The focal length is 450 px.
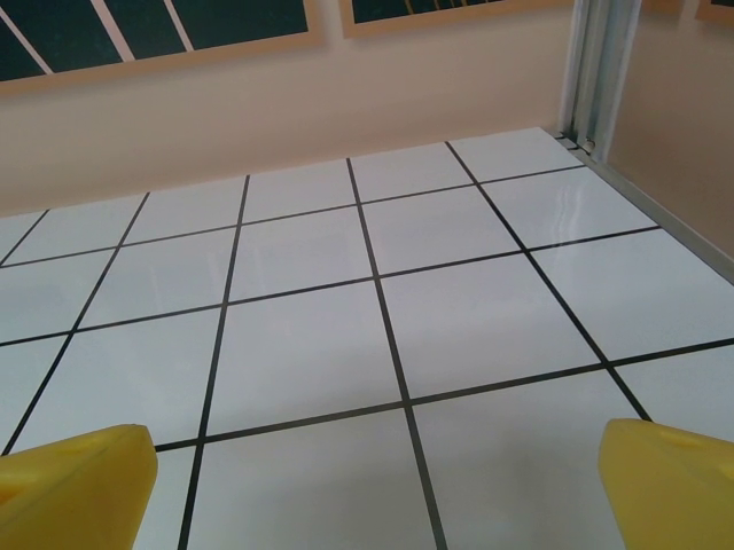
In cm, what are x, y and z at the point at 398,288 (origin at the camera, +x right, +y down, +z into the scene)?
(2.0, 0.5, 28.4)

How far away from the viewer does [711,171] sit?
33.8 cm

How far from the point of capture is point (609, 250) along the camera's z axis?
288 millimetres

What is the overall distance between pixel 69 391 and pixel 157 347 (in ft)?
0.163

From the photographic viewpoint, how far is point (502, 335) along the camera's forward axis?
0.243m

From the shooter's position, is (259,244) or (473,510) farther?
(259,244)

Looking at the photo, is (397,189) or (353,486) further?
(397,189)

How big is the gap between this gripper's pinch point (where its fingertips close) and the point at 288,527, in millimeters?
111

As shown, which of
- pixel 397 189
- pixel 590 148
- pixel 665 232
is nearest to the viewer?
pixel 665 232

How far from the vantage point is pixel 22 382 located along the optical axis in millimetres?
259

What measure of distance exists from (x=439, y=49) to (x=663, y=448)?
0.435 meters

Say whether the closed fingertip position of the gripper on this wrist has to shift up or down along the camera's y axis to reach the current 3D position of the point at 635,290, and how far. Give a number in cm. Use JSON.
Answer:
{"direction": "up", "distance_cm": 2.8}

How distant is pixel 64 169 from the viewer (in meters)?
0.454

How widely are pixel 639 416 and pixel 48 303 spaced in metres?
0.369

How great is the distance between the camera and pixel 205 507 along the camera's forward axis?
0.617ft

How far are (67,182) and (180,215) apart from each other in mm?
164

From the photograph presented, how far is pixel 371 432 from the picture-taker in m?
0.207

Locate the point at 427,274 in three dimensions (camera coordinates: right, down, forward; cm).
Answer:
(3.9, -0.3, 29.2)

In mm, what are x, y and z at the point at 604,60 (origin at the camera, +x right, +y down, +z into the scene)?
(226, -209, 426)

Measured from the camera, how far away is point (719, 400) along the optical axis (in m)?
0.197

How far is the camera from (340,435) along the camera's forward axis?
20.7 centimetres

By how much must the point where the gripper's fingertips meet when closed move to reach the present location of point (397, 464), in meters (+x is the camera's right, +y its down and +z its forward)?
(0.011, 0.045, 0.100)

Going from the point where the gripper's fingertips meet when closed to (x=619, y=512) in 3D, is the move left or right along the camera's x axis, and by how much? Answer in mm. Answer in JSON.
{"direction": "right", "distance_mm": 47}

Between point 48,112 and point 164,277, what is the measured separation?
23.9cm

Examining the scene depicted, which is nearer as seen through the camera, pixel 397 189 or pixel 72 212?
pixel 397 189

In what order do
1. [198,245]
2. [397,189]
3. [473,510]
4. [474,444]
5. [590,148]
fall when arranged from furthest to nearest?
[590,148]
[397,189]
[198,245]
[474,444]
[473,510]

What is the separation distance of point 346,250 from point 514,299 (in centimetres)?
12.2
